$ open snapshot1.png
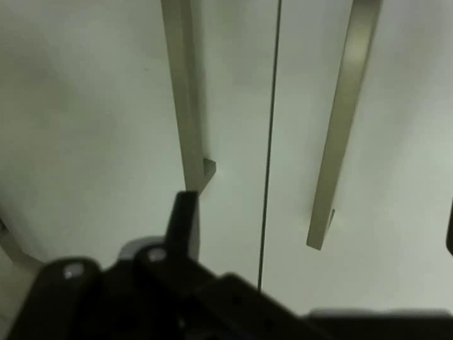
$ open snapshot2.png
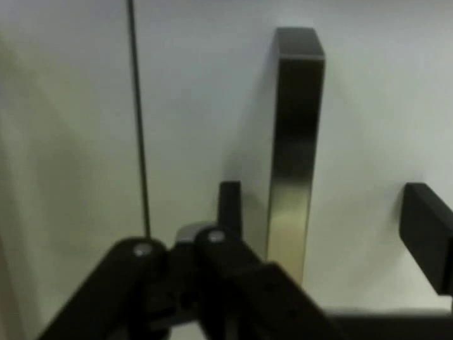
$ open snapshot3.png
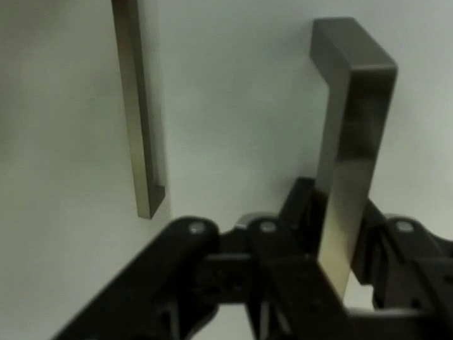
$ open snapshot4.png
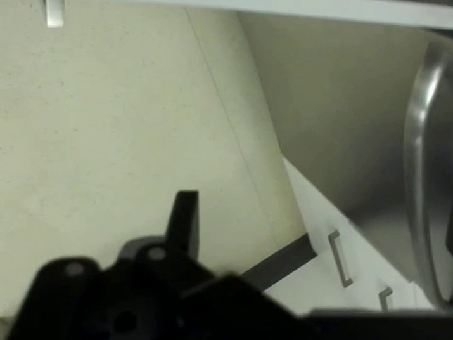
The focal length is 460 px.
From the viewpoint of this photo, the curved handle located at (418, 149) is 58 centimeters away.
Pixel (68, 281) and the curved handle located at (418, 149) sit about 56 centimeters from each other.
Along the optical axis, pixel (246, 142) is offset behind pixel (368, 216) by 57 centimeters.
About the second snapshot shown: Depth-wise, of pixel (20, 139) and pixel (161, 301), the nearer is pixel (161, 301).
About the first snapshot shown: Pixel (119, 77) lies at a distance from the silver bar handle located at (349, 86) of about 21 centimeters.
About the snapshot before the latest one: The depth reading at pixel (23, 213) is 52 centimeters.
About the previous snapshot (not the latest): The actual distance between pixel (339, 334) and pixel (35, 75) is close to 37 centimeters.
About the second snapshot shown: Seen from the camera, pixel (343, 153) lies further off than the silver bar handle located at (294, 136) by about 3 centimeters.
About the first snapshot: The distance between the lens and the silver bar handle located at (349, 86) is 24 centimeters.
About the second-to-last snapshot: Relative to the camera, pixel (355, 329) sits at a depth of 8 centimeters.
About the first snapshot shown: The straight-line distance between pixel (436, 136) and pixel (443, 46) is 6 centimeters.
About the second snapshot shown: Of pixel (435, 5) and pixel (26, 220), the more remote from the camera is pixel (26, 220).
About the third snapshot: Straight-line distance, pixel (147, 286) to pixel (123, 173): 34 centimeters.
